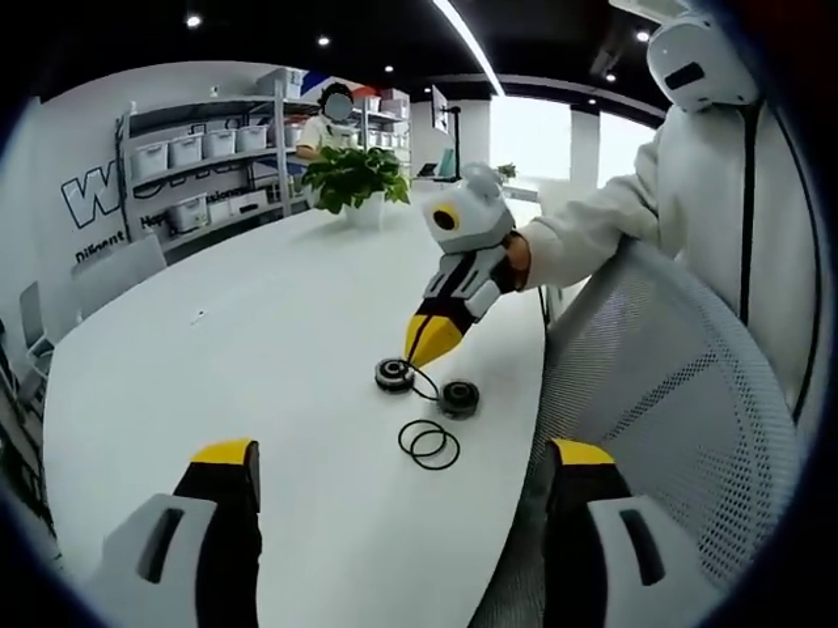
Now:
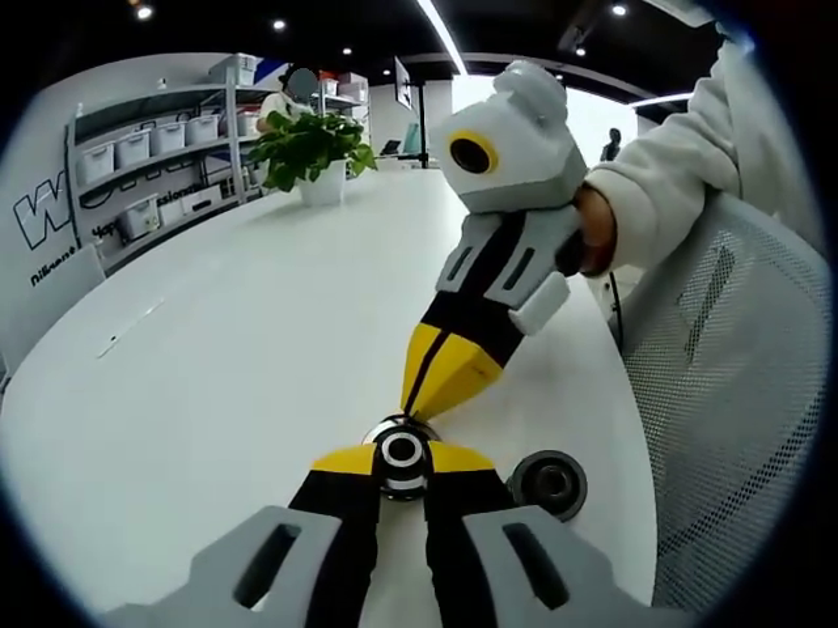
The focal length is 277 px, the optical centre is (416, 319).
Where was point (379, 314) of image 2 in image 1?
[395, 312]
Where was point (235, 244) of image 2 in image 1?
[293, 253]
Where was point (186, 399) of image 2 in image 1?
[273, 349]
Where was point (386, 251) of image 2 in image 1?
[407, 273]
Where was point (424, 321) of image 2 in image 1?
[417, 313]
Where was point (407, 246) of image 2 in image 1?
[423, 270]
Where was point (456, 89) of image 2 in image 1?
[493, 110]
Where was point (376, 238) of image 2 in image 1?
[402, 262]
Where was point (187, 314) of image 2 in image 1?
[265, 302]
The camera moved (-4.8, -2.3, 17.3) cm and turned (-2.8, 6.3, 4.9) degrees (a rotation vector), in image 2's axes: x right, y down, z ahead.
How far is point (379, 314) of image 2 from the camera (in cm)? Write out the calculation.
Same point in image 1: (395, 312)
Lens distortion: small
Without the rotation = (395, 312) rotated by (2.8, -6.3, -4.9) degrees = (363, 301)
Disparity in x = 363 - 379 = -16 px
Pixels from centre = 363 - 416 = -53 px
Depth = (focal length * move right - pixels from centre * move ahead) / disparity = (277 * (-4.8) - (-53) * 17.3) / (-16) = (-1329.6 - (-916.9)) / (-16) = -412.7 / (-16) = 25.8 cm
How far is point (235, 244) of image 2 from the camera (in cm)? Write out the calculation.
Same point in image 1: (293, 253)
Lens distortion: too large to triangulate
Depth by eye ≈ 50.5 cm
